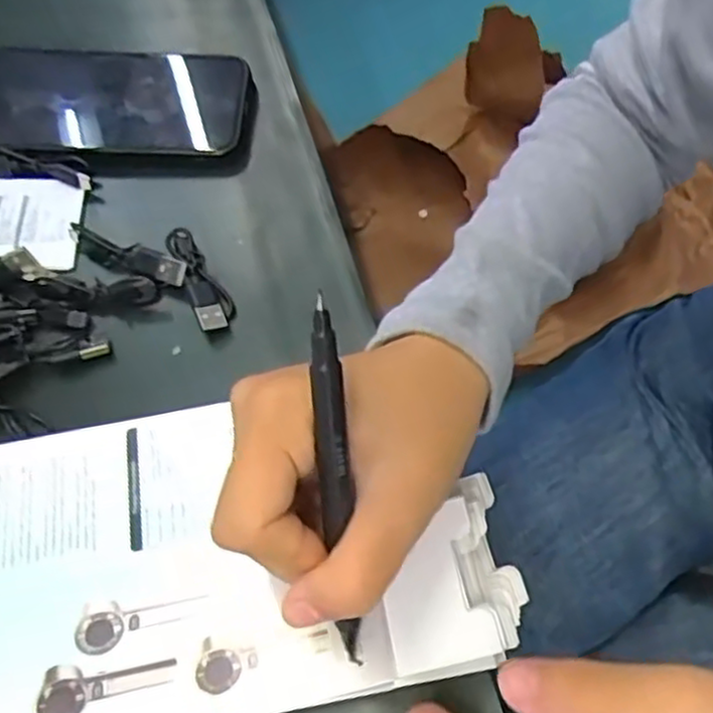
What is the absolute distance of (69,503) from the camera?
0.279 metres

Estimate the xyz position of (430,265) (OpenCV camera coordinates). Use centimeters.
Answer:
(14.0, -16.5, 132.2)

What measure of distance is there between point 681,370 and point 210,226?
28.5 cm

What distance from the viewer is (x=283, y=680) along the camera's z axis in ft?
0.794

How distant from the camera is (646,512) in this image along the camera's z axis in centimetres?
39.3

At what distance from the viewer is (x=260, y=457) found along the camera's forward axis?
207 millimetres

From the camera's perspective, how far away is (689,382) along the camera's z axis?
0.419 meters

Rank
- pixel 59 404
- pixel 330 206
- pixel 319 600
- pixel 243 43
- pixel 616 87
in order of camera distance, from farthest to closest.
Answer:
pixel 243 43 > pixel 330 206 > pixel 59 404 > pixel 616 87 > pixel 319 600

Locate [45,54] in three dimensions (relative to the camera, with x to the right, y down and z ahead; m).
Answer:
(-0.174, -0.171, 0.445)

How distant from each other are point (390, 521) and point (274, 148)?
0.860ft

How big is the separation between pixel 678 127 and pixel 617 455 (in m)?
0.185

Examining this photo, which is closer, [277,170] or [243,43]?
[277,170]

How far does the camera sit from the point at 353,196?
4.136ft

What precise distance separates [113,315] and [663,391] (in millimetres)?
312

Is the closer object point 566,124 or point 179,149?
point 566,124

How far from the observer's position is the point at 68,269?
1.283 ft

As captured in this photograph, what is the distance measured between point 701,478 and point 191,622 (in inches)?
11.92

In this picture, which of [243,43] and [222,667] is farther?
[243,43]

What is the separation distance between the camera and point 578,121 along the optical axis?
336mm

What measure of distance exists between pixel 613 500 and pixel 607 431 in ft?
0.145

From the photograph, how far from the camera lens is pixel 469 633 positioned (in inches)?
9.60

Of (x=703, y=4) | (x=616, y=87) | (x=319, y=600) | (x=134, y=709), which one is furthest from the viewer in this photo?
(x=616, y=87)

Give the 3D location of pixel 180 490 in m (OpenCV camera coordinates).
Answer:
(-0.064, 0.050, 0.277)
